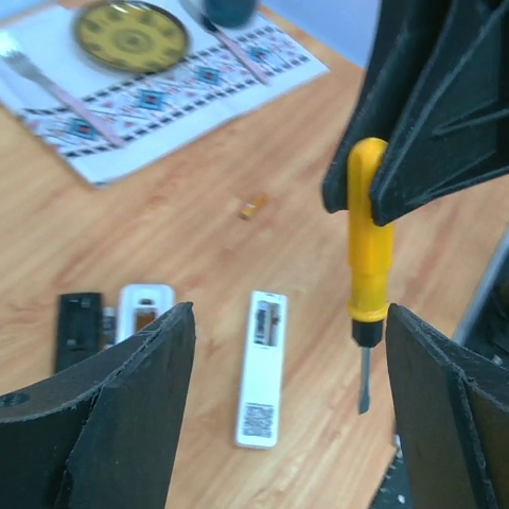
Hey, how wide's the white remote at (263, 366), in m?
I'd say 0.038 m.
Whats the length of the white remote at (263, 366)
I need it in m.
It's about 0.148 m long.
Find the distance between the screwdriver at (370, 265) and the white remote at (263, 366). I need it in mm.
That's roughly 279 mm.
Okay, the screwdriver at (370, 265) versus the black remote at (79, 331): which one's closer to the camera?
The screwdriver sits closer.
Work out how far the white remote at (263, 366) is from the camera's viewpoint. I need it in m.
About 0.434 m from the camera.
